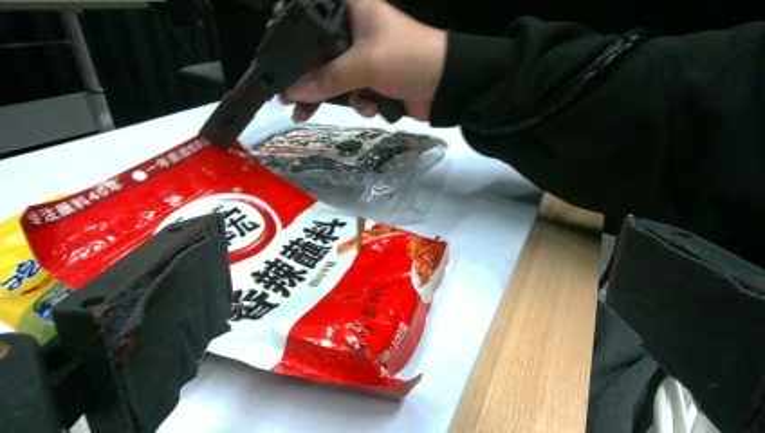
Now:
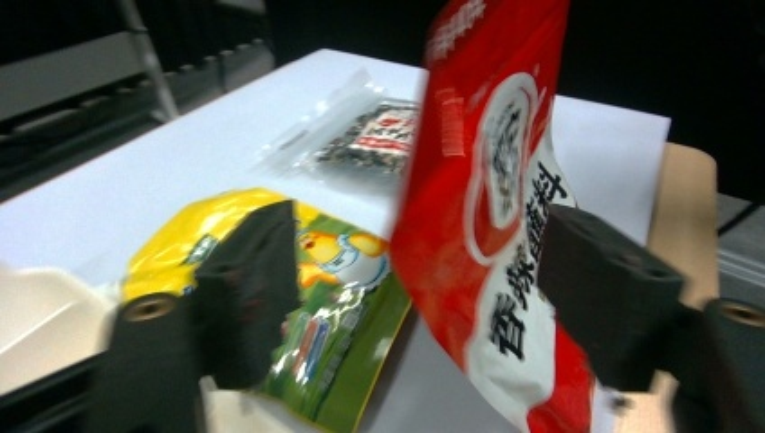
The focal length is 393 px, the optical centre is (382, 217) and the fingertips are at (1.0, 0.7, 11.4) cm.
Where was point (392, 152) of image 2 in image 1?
[288, 155]
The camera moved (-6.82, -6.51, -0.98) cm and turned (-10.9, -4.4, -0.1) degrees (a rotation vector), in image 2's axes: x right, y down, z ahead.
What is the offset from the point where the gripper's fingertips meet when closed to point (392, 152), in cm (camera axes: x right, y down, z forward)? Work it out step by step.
In image 1: (288, 155)
Lens distortion: small
Corrected for the turn = (288, 155) rotated by (10.9, 4.4, 0.1) degrees = (316, 76)
Shift in x = 316 - 392 = -76 px
Pixels from centre = 316 - 382 = -66 px
Depth = (focal length * move right - pixels from centre * move ahead) / shift = (393 * (-6.82) - (-66) * (-0.98)) / (-76) = (-2680.26 - 64.68) / (-76) = -2744.94 / (-76) = 36.1 cm
Right of the camera = (x - centre x) * depth / focal length = (392 - 382) * 36.1 / 393 = 0.9 cm
Down from the camera = (y - centre y) * depth / focal length = (152 - 217) * 36.1 / 393 = -6.0 cm
From the fingertips = (right, down, depth) - fingertips = (0.9, -6.0, 36.1) - (1.0, 0.7, 11.4) = (-0.1, -6.7, 24.7) cm
Between the fingers? no
